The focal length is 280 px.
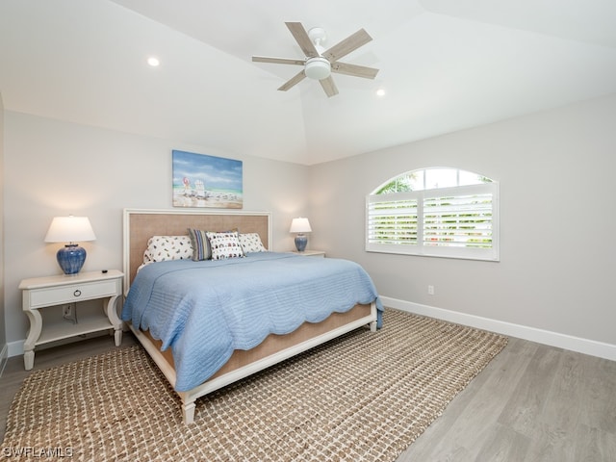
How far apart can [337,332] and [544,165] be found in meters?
2.74

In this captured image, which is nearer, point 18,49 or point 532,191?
point 18,49

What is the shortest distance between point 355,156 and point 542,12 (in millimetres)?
2839

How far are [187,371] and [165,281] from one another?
0.92 metres

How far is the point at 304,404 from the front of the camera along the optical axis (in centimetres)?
197

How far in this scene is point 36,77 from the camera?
2.57 m

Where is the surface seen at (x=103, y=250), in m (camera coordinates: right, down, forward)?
(-2.35, 0.23, 3.27)

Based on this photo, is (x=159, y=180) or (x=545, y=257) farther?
(x=159, y=180)

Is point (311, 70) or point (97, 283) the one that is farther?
point (97, 283)

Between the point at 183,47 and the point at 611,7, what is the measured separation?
3285mm

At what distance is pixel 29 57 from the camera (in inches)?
95.0

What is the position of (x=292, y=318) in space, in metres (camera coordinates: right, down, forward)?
(-0.13, 0.72, 2.36)

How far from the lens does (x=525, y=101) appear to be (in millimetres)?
2908

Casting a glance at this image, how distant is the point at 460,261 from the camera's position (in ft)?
11.7

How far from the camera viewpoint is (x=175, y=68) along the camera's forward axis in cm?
286

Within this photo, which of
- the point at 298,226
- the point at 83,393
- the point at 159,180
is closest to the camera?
the point at 83,393

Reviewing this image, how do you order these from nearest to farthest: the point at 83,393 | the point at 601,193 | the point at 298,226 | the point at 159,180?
the point at 83,393 < the point at 601,193 < the point at 159,180 < the point at 298,226

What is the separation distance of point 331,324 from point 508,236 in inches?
87.4

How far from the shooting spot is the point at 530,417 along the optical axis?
6.07 feet

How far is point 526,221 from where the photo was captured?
306cm

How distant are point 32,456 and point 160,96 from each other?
10.3 feet

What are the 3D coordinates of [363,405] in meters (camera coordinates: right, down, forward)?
(0.38, 1.20, 1.96)

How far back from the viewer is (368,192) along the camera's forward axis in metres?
4.53
